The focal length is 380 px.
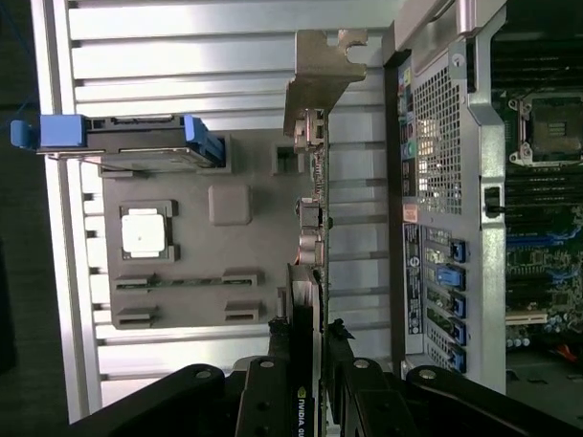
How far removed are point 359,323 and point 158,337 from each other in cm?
22.3

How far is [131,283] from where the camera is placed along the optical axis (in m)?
0.373

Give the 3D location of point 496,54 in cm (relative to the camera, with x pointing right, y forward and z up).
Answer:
(20.9, 38.2, 16.8)

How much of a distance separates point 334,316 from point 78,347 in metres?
0.286

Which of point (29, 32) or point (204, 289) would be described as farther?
point (29, 32)

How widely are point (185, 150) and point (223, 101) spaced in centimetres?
17.0

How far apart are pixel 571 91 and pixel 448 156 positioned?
0.217 meters

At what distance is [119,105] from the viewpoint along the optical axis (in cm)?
39.7

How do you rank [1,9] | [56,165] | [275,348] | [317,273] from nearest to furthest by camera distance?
[275,348]
[317,273]
[56,165]
[1,9]

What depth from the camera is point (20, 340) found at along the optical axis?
4.238 feet

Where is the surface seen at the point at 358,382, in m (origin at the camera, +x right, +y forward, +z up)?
(0.017, 0.096, -0.042)

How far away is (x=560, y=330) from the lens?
15.79 inches

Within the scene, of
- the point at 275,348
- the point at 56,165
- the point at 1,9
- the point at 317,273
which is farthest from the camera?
the point at 1,9

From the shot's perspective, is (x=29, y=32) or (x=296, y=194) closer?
(x=296, y=194)

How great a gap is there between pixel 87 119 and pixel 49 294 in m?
1.299

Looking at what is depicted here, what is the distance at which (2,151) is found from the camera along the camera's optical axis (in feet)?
4.150

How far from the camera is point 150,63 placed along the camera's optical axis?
39.6cm

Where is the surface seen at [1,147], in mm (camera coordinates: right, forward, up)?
(-986, 1264, 241)

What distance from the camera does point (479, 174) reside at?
0.243 meters

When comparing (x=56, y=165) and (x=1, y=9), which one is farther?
(x=1, y=9)

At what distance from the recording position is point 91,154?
24.8cm

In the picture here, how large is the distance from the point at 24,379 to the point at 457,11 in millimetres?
1638

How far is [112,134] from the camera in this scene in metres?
0.244
